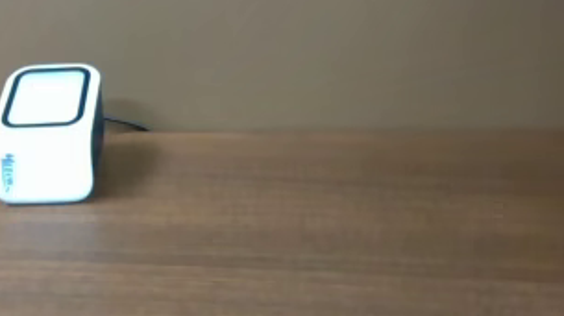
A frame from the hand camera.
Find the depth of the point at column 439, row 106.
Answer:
Estimated at 64.2 cm.
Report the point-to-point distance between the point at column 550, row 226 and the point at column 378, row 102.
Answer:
Close to 21.2 cm.
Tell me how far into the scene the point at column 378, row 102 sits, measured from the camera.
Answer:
Estimated at 63.7 cm.
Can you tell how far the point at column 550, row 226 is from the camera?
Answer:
Somewhere near 49.0 cm.
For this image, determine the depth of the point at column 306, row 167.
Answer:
Its depth is about 57.2 cm.
